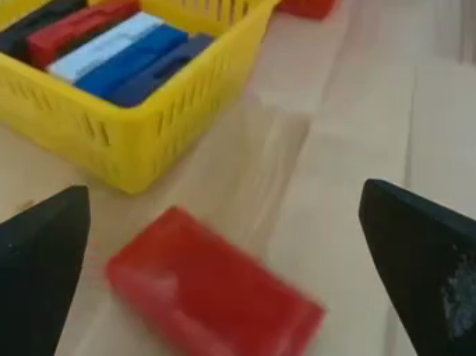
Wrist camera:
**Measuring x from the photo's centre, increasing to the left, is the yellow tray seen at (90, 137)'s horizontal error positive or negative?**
positive

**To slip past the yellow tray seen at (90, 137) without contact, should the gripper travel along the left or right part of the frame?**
right

